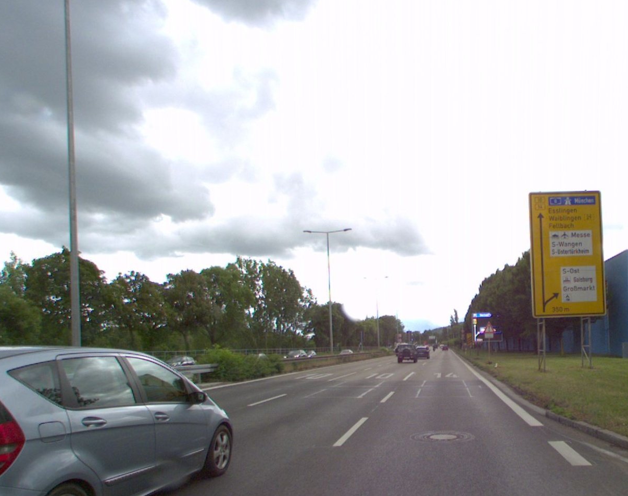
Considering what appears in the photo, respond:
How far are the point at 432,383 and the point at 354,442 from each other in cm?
1171

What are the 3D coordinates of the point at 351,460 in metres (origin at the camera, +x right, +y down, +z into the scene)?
(0.48, 2.74, 6.37)

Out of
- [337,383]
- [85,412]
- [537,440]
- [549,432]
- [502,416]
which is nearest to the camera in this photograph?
[85,412]

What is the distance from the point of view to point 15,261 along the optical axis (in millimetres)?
55007

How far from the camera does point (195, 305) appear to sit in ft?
222

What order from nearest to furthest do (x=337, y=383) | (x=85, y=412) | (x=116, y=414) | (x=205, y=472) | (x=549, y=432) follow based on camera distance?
(x=85, y=412) < (x=116, y=414) < (x=205, y=472) < (x=549, y=432) < (x=337, y=383)

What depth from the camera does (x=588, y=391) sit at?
1123 centimetres

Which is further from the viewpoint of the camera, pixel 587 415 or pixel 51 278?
pixel 51 278

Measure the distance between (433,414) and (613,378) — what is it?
8041mm

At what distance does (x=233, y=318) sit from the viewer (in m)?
77.9

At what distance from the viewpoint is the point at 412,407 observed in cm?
1164

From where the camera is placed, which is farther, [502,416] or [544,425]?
[502,416]

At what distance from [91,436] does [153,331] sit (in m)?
62.4

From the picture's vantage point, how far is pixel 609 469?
501 cm

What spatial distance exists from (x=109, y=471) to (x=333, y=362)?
121ft

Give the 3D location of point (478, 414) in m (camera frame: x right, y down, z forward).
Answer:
(3.42, 3.38, 9.79)

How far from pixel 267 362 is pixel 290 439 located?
17491 mm

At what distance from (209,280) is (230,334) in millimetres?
8045

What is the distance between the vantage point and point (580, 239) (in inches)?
813

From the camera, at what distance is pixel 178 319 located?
63.3m

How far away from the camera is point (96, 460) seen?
165 inches

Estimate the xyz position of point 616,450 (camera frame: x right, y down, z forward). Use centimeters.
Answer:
(407, 265, 580)

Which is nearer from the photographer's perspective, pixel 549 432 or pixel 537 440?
pixel 537 440
